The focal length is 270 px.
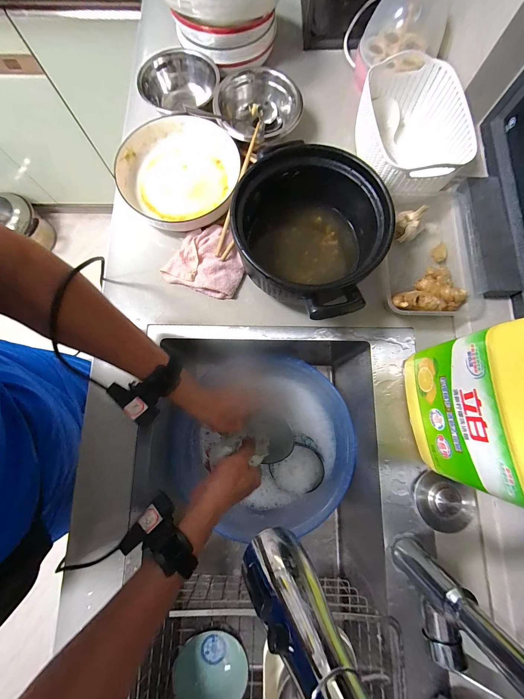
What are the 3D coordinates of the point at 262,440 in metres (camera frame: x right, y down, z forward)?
(0.000, 0.158, 0.463)

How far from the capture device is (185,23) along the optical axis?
46.8 centimetres

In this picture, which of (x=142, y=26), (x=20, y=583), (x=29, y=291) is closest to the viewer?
(x=29, y=291)

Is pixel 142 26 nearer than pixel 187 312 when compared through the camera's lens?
No

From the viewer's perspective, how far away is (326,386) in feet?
1.716

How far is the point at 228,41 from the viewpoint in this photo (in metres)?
0.475

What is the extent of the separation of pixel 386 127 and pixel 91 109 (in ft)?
3.438

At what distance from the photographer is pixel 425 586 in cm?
33.8

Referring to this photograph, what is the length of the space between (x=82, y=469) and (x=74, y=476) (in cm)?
2.0

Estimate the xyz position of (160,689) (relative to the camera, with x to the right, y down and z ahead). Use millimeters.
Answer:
(-158, 533, 416)

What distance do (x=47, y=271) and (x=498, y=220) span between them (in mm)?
621

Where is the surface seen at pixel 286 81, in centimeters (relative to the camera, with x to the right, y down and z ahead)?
(4.2, -46.1, 45.7)

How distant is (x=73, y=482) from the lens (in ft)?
1.418

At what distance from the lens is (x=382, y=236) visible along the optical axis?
1.237ft

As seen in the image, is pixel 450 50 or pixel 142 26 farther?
pixel 142 26

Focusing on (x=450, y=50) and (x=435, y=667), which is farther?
(x=450, y=50)

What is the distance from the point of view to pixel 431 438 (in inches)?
14.17

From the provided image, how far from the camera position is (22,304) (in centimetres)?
26.8

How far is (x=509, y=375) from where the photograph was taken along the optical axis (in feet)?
0.787

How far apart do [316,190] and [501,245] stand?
0.299 metres

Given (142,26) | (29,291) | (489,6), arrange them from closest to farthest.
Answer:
(29,291)
(489,6)
(142,26)

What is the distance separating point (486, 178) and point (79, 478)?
2.703ft

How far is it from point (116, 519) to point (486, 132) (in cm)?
90.6
